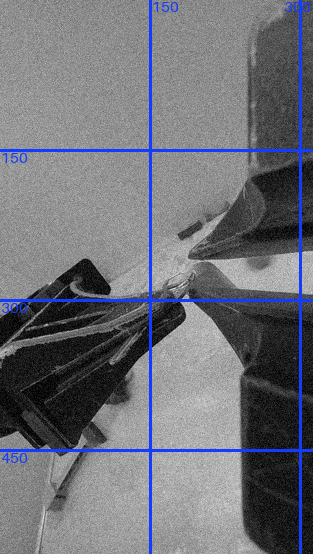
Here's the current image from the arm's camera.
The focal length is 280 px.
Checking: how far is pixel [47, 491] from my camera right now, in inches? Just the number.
22
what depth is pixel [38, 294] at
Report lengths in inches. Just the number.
7
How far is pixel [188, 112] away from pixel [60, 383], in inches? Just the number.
25
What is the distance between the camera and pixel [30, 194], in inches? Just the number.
28
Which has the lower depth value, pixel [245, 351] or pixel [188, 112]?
pixel [245, 351]
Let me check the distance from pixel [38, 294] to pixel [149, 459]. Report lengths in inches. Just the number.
17
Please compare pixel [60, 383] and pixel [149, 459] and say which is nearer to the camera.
pixel [60, 383]
